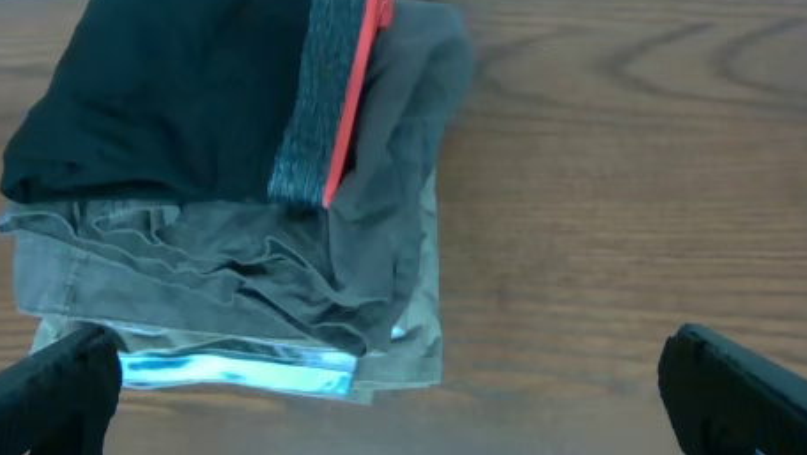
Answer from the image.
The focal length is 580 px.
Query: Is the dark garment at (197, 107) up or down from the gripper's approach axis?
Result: It's down in the gripper's frame.
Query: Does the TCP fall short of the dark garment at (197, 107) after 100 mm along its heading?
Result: Yes
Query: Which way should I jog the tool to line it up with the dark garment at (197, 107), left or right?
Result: Left, I think.
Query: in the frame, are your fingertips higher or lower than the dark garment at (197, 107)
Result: In the frame, the fingertips appear lower than the dark garment at (197, 107).
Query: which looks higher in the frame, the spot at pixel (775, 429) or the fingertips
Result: In the frame, the fingertips appear higher than the spot at pixel (775, 429).
